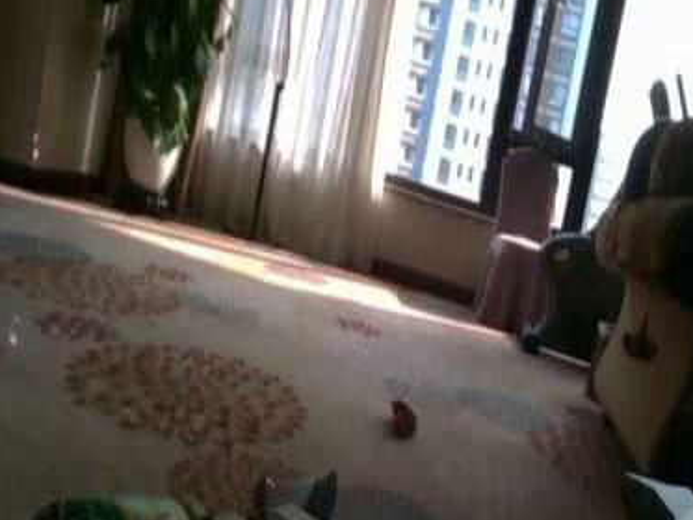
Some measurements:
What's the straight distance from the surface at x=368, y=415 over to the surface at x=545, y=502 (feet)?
1.7ft.
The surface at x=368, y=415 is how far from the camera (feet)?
5.6ft.
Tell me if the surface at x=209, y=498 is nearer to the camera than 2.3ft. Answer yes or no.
No.
